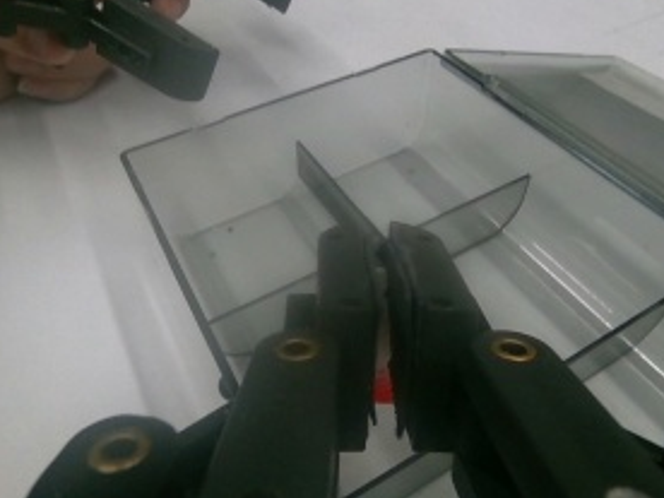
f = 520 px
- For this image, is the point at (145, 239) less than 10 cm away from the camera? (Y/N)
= N
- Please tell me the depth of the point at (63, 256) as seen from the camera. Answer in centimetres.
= 20.0
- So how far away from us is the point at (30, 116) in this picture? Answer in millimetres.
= 261
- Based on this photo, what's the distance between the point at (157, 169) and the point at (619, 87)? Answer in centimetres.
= 22.1
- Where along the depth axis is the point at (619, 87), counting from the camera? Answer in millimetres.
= 255
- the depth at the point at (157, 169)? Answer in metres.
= 0.176
